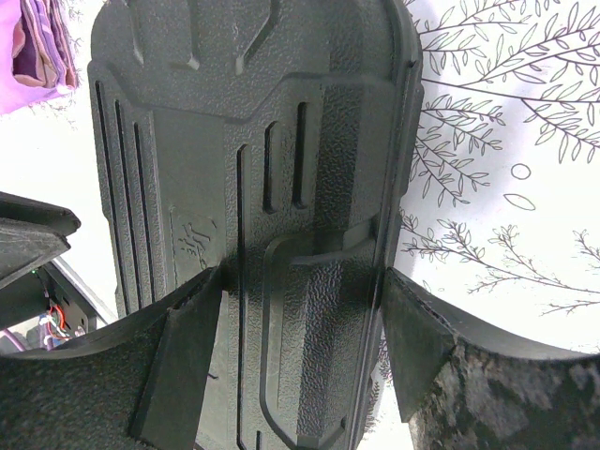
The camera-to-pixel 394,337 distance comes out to 0.123 m.
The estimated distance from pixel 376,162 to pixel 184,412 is 0.088 m.
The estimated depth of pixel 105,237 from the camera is 0.326 m.
